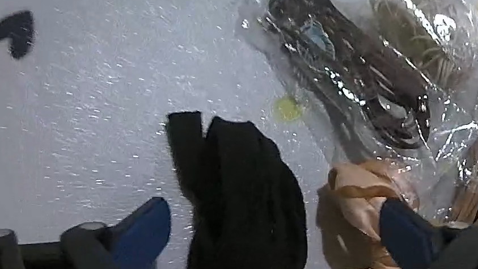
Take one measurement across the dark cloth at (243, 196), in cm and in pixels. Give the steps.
Actual span ≈ 4.9 cm
Endpoints: (193, 203), (300, 189)
Span in the image = √((300 − 193)² + (203 − 189)²) = 108 px
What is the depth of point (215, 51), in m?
0.230
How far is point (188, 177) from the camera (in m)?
0.197
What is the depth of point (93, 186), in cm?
18.1
